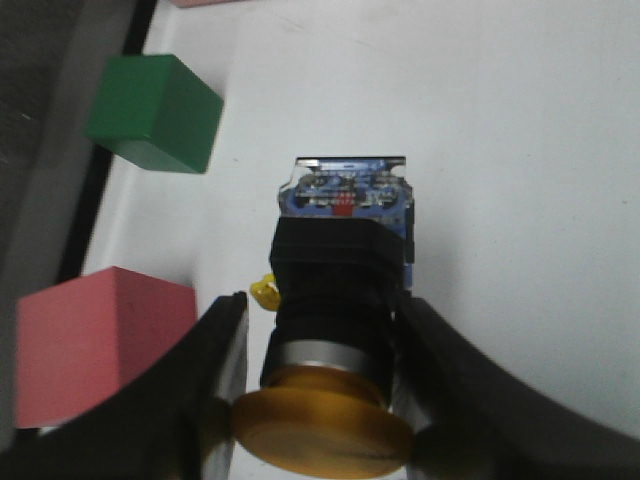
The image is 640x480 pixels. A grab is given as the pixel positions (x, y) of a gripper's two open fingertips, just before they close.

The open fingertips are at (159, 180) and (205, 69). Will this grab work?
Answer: Yes

